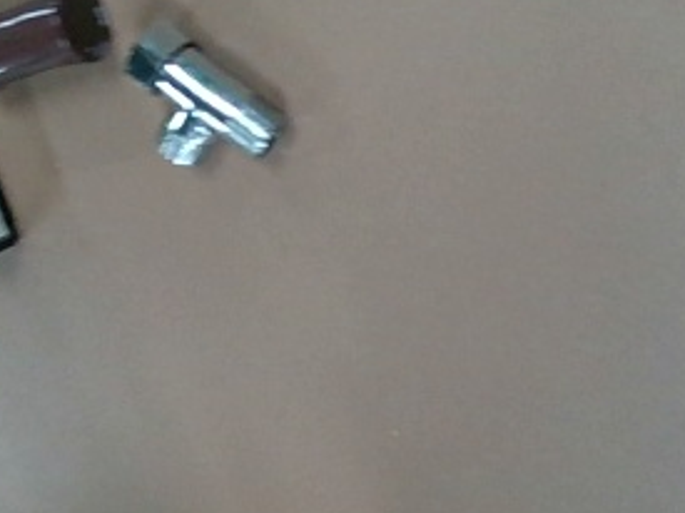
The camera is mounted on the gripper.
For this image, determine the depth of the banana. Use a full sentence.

I don't see a banana.

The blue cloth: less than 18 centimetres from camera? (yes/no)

No blue cloth in view, so I can't say.

What distance is there between point (646, 220) and point (514, 207)? Use a full sentence.

The 3D distance between point (646, 220) and point (514, 207) comes to 4.4 centimetres.

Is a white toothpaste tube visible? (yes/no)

no

